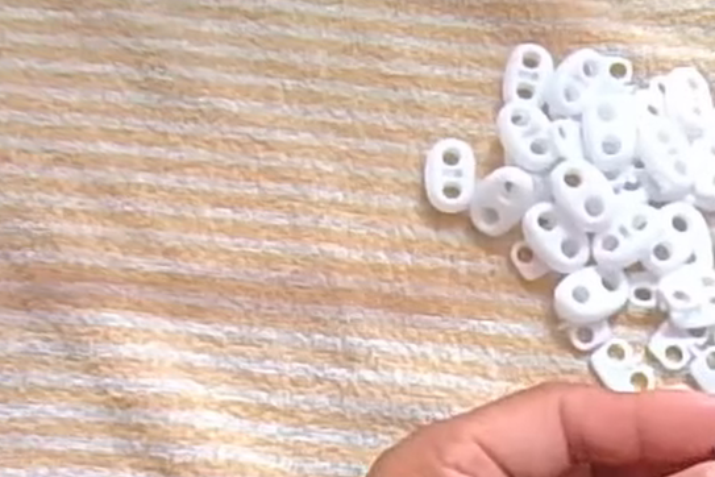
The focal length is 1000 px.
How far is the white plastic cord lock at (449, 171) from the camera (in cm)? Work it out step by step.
Edge pixels: (450, 137), (450, 213)
Real size: about 2.3 cm
Size in pixels = 213 - 137 = 76 px
Depth = focal length * real size / size in pixels = 1000 * 2.3 / 76 = 30.3 cm
